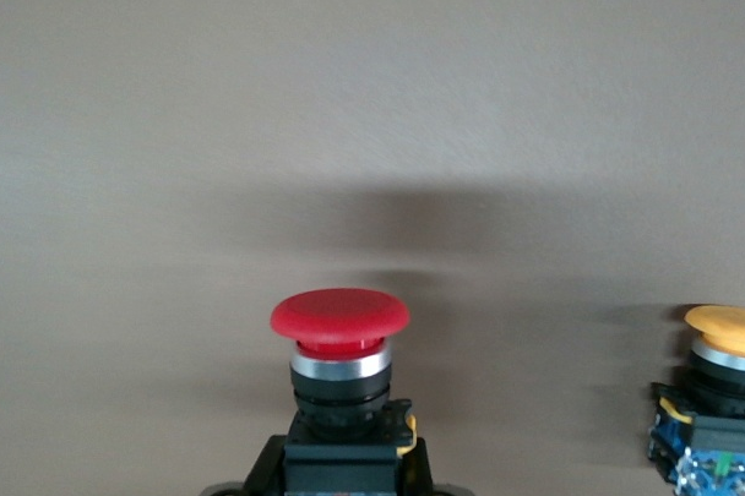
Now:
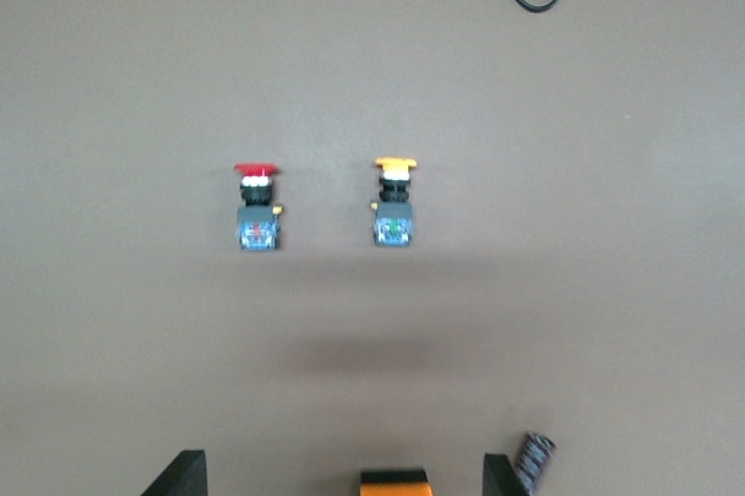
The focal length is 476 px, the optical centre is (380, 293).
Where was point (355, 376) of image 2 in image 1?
out of view
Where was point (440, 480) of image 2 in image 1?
out of view
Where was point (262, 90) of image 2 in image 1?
[442, 150]
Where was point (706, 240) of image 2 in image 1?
out of view
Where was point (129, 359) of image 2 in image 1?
out of view
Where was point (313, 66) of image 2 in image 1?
[559, 100]
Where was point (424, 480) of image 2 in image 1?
out of view
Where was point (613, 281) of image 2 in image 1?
out of view
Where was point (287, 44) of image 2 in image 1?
[506, 51]
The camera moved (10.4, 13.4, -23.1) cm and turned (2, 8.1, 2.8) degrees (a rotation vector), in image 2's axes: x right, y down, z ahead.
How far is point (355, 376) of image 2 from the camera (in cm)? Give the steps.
Match in image 1: out of view, so can't triangulate
Estimated depth ≈ 49.5 cm
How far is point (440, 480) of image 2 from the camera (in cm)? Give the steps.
Match in image 1: out of view, so can't triangulate
Estimated depth ≈ 52.2 cm
